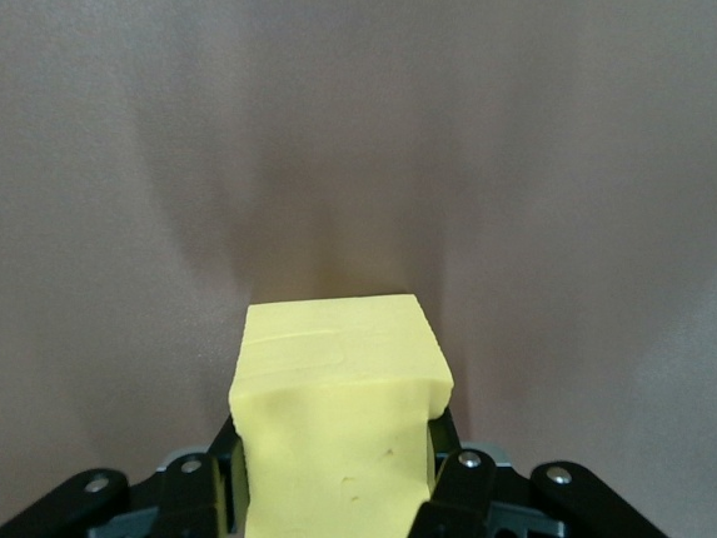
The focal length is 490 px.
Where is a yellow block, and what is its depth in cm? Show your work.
Location: (342, 380)
Opposite edges: (233, 416), (438, 416)
Span in pixels = 438 - 233 = 205 px
Physical span ≈ 5.6 cm
Depth = focal length × physical span / span in pixels = 490 × 5.6 / 205 = 13.4 cm
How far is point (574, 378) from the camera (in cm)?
20.9
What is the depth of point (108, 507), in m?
0.101
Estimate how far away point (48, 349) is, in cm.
16.7
